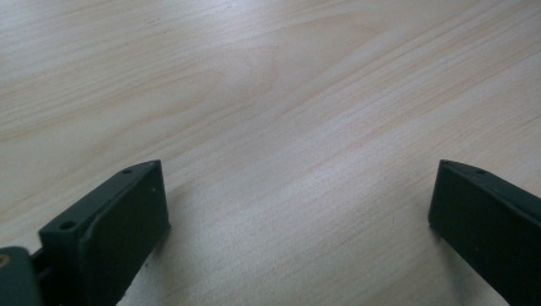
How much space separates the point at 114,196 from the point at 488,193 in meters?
0.093

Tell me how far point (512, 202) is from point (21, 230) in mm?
162

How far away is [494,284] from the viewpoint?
0.070 m

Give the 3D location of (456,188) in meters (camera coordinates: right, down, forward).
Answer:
(0.053, 0.010, 0.079)

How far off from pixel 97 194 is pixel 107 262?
1.6cm

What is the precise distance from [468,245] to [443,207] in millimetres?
12

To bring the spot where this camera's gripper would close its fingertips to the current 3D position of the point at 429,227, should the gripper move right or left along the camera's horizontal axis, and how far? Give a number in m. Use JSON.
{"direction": "right", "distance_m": 0.053}

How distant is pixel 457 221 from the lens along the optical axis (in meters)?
0.081

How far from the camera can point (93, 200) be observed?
0.066m

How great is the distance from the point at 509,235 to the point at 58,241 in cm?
10.0

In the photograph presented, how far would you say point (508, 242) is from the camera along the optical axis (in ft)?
0.217

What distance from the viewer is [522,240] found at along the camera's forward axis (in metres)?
0.063

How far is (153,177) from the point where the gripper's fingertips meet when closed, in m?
0.054

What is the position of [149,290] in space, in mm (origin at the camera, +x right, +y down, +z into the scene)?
(-44, 50, 99)

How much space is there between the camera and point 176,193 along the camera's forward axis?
114 millimetres

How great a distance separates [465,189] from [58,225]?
0.327 feet

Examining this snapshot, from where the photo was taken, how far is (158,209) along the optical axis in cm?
8.5

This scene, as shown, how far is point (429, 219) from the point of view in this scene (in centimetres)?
10.9

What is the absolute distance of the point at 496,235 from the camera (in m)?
0.069

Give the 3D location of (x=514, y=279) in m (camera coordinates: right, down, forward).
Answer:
(0.058, 0.030, 0.065)
